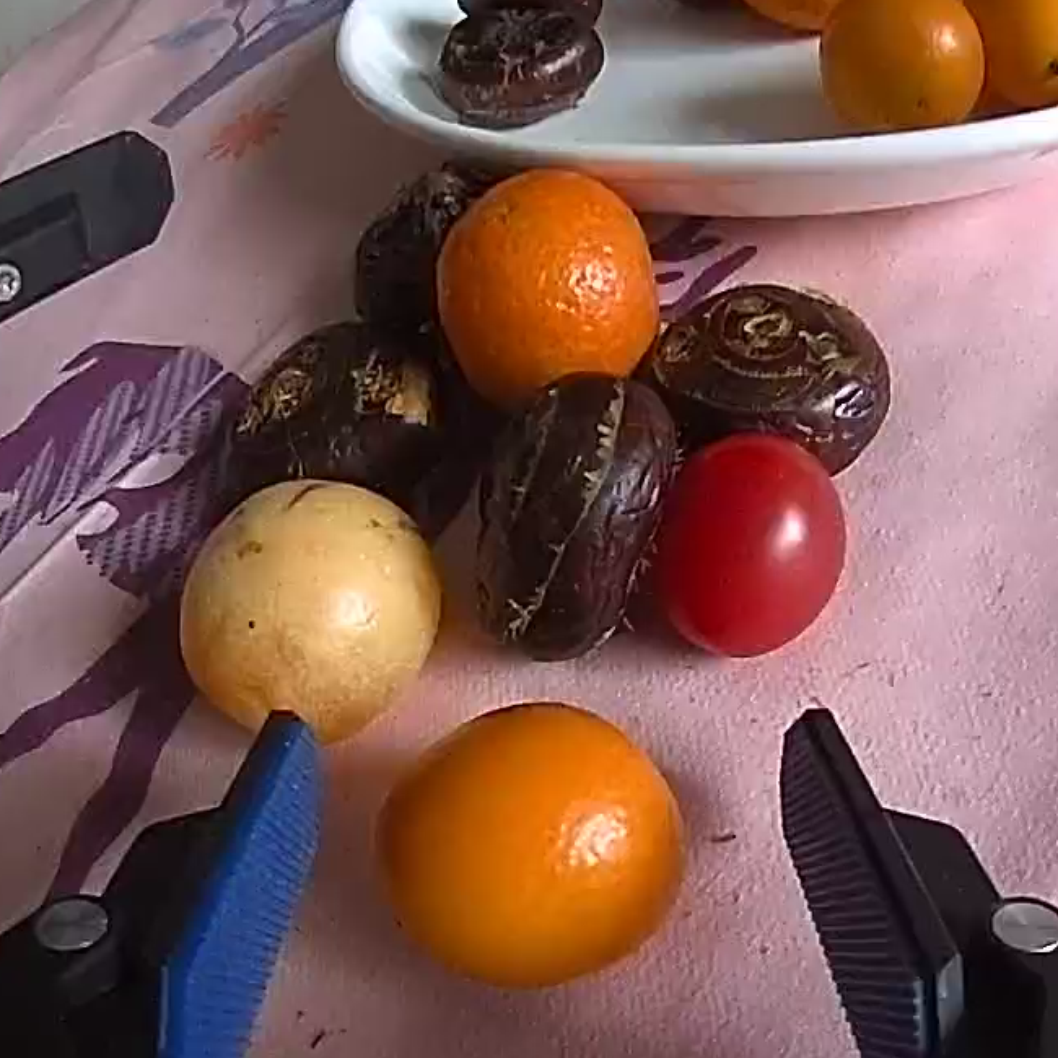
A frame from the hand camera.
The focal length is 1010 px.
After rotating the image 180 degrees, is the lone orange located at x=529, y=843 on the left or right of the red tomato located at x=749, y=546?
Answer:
right
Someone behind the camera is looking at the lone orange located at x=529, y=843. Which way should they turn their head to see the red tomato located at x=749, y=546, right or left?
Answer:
right
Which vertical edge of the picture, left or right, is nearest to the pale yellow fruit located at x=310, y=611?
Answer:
left
